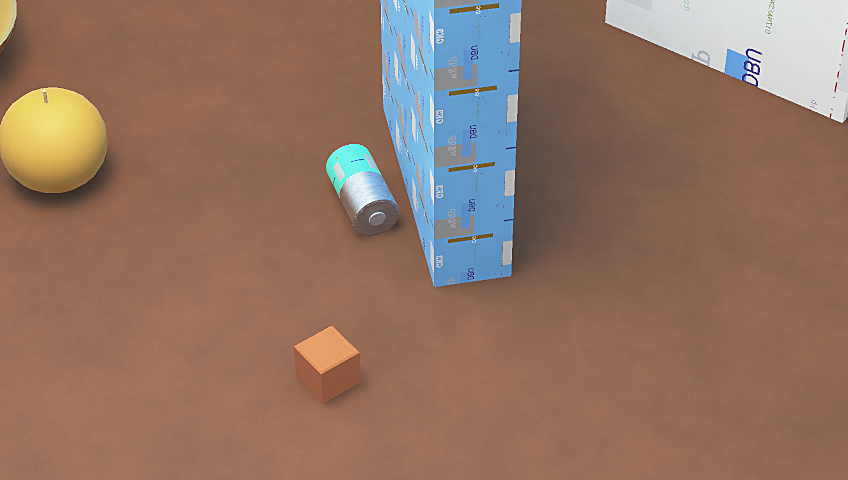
Input: Where along the depth axis is the block at (327, 364), counting from the camera in centimeters? Return JSON.
Output: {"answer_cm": 121}
Input: Camera distance of the point at (34, 435) in centimeters? Return JSON.
Output: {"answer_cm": 121}
Input: The point at (841, 443) and the block at (327, 364): distance in centimeters? Return JSON.
Output: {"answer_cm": 32}
Input: depth from camera for the battery at (362, 190)
(Unit: centimeters) Return JSON.
Output: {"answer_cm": 132}
Input: camera to the point at (387, 51) distance pls
(Unit: centimeters) Return JSON.
Output: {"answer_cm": 136}
Input: In this picture, how far from the camera is the point at (841, 443) in centimeters? Return JSON.
Output: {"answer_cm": 120}
Input: What is the distance between the camera and the point at (85, 133) in centimeters? Return JSON.
Output: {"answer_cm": 133}
